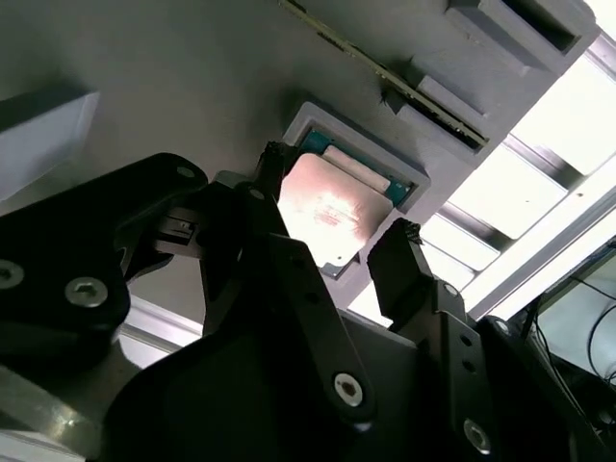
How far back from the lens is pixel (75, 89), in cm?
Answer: Approx. 14.2 centimeters
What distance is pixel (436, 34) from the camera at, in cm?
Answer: Approx. 12.9 centimeters
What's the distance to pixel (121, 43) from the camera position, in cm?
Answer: Approx. 13.4 centimeters
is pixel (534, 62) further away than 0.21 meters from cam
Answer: Nope
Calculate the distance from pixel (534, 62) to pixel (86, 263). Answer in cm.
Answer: Approx. 13.5 centimeters
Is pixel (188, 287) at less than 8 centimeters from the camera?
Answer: Nope
